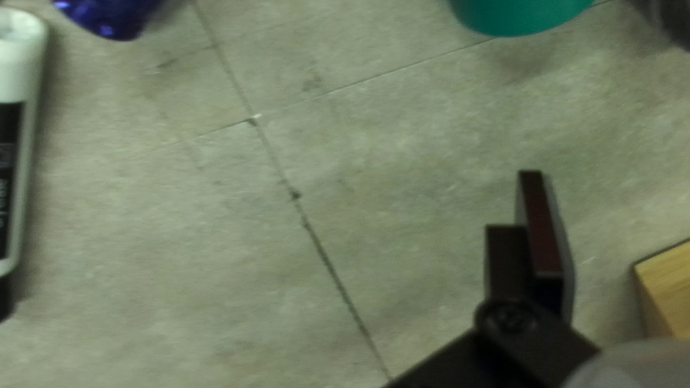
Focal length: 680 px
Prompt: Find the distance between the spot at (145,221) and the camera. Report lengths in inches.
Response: 10 in.

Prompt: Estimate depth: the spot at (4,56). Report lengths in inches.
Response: 7 in.

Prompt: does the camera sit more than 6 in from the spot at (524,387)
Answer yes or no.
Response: No.

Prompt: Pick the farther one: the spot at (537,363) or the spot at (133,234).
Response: The spot at (133,234).

